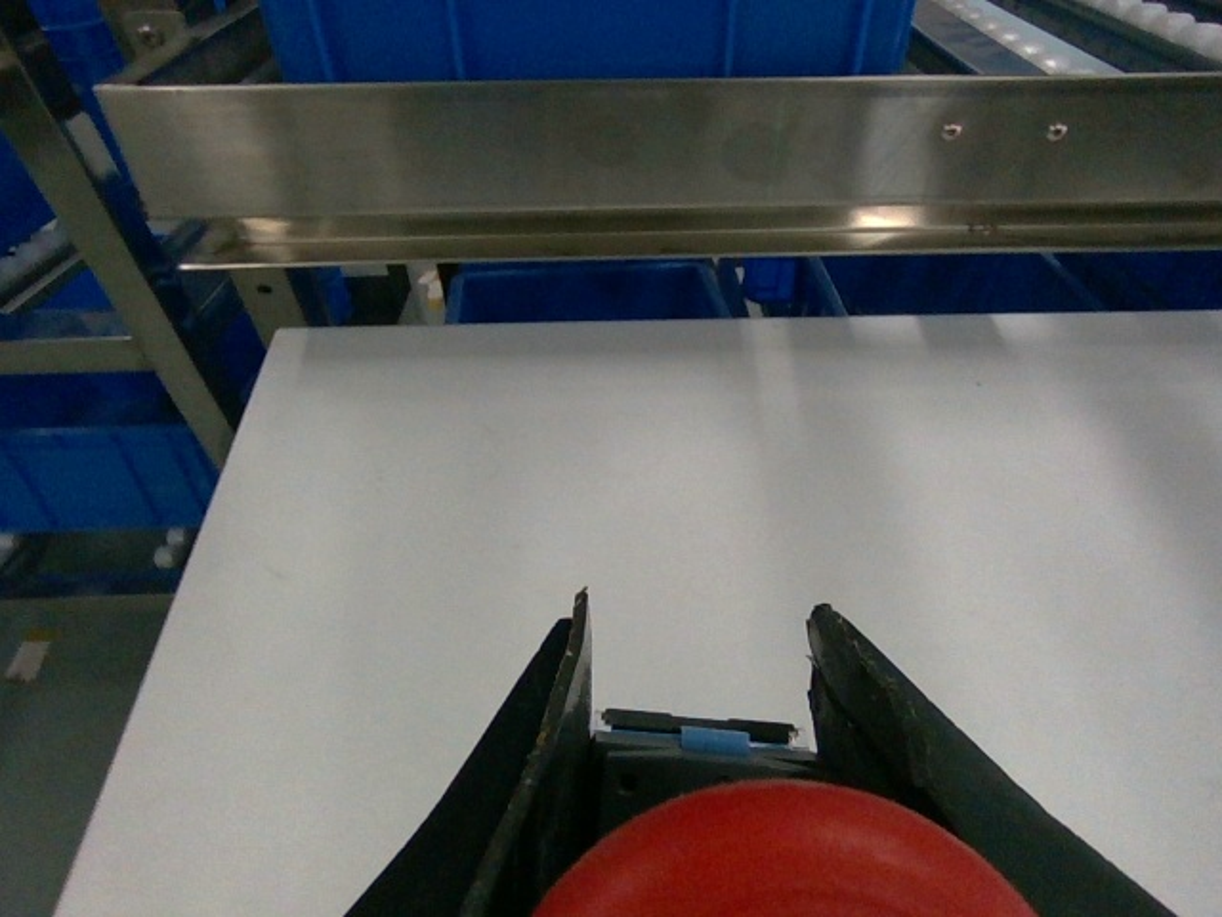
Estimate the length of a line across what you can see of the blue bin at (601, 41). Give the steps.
Physical span ≈ 31.3 cm
Edges: (272, 41), (905, 41)
Apparent span = 905 − 272 = 633 px
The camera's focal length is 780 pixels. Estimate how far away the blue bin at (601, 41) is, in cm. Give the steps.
Distance from the camera = focal length × physical span / apparent span = 780 × 31.3 / 633 = 38.6 cm
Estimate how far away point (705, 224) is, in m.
0.414
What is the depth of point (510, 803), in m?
0.067
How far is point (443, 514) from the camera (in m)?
0.422
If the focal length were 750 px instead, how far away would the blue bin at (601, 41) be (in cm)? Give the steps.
Distance from the camera = focal length × physical span / apparent span = 750 × 31.3 / 633 = 37.1 cm
